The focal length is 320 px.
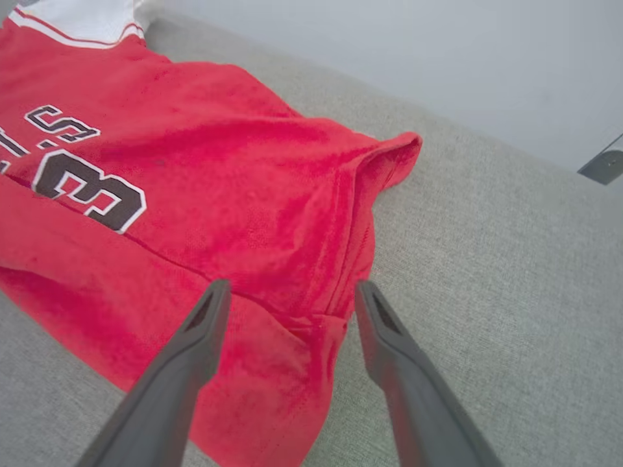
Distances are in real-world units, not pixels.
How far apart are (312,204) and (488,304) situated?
0.130m

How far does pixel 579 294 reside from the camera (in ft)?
0.744

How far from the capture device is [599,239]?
0.254 meters

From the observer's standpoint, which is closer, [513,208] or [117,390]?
[117,390]

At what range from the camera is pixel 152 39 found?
30.7cm

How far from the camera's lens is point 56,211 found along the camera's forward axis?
184 millimetres

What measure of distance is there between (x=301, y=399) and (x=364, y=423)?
0.046 m

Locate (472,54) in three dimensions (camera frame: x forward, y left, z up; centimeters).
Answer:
(41.1, -20.3, 22.5)

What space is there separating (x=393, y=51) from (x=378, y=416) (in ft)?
1.463

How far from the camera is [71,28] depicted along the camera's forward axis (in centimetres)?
28.2

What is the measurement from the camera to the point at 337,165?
229mm

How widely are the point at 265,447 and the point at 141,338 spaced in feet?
0.278

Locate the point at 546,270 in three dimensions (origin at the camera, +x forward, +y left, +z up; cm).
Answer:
(23.2, -16.3, -2.6)

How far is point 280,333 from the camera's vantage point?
165 mm

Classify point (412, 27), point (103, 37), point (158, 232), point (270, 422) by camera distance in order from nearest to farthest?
point (270, 422), point (158, 232), point (103, 37), point (412, 27)

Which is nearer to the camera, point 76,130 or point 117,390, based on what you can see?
point 117,390

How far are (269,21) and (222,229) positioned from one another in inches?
16.35

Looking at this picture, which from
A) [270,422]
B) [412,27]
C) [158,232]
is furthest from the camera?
[412,27]

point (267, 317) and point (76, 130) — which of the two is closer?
point (267, 317)

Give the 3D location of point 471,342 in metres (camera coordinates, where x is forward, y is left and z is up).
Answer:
(0.199, -0.096, -0.066)

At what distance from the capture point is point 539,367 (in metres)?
0.198

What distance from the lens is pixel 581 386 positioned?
0.196m

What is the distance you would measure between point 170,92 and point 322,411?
24.1 centimetres
